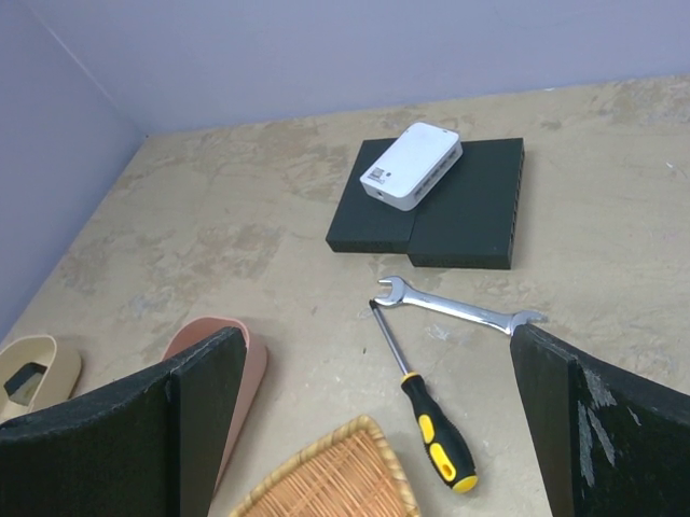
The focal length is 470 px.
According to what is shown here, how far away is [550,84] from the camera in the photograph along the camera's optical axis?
0.56 meters

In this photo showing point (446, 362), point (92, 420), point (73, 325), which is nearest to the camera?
point (92, 420)

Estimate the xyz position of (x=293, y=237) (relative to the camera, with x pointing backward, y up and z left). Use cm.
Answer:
(-58.0, 2.6, 6.1)

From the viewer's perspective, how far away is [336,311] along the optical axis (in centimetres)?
48.9

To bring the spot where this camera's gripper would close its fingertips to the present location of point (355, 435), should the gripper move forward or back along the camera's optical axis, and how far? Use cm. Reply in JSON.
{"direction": "forward", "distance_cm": 22.0}

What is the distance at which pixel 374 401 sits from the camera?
16.35 inches

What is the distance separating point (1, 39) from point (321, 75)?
1.501ft

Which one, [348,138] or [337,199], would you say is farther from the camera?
[348,138]

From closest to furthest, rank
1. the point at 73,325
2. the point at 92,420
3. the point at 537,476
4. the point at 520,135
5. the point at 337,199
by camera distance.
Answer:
the point at 92,420 → the point at 537,476 → the point at 520,135 → the point at 337,199 → the point at 73,325

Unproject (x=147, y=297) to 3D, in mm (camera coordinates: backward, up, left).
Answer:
(-619, -51, 251)

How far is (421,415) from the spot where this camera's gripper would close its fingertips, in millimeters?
247

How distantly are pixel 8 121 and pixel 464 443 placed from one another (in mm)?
759

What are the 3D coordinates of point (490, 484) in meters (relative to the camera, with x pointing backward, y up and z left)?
(-0.340, -0.170, -0.109)

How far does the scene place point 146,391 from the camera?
93 mm

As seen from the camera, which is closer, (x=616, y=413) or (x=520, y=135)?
(x=616, y=413)

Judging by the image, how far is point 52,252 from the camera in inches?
30.02

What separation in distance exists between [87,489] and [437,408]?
0.33 meters

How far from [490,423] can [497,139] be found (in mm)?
307

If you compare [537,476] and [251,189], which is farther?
[251,189]

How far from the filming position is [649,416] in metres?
0.07

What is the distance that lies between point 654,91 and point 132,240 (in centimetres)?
70.9

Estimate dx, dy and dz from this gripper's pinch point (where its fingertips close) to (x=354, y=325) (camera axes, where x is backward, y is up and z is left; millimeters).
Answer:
(-323, -39, 0)

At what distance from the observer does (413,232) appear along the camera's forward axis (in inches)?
18.87

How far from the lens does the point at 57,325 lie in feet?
2.15

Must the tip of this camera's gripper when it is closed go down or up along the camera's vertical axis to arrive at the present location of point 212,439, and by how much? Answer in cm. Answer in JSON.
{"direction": "down", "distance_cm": 1.8}

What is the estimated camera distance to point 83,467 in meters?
0.07

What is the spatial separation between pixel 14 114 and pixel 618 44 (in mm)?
815
